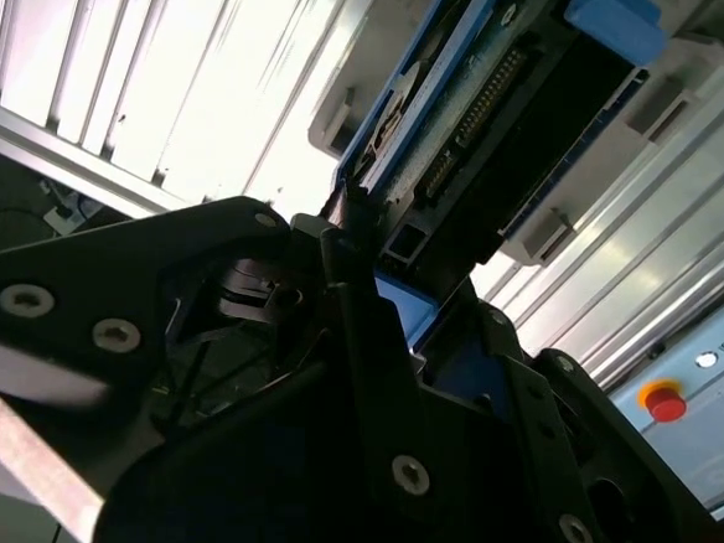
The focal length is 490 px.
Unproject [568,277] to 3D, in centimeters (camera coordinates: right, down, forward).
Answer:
(17.3, 0.5, 41.1)

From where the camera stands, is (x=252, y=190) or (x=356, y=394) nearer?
(x=356, y=394)

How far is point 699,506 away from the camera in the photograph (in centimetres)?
9.1

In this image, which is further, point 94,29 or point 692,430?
point 692,430

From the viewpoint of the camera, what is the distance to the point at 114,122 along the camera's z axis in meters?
0.351

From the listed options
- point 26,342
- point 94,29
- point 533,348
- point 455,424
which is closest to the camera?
point 26,342

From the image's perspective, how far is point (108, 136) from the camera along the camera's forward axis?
35.8cm

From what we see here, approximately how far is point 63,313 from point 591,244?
1.307 feet

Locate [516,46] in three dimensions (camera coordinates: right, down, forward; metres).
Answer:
(0.032, -0.047, 0.101)

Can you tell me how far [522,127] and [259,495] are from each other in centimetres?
8.8

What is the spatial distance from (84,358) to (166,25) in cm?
31.9

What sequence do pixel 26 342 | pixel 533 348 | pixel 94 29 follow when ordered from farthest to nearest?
1. pixel 533 348
2. pixel 94 29
3. pixel 26 342

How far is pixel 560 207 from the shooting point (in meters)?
0.367

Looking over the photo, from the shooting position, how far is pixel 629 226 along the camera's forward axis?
15.13 inches

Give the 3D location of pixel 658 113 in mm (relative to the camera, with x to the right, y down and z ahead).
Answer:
(189, -101, 309)

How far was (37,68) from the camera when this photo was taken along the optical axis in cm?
33.1

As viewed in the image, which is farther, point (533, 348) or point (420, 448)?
point (533, 348)

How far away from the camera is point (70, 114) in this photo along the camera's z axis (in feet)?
1.139

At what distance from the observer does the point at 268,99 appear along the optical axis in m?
0.339

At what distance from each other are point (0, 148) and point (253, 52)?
0.205 m

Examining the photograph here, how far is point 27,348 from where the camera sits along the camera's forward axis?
0.197 feet

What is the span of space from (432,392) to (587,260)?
35.8 cm
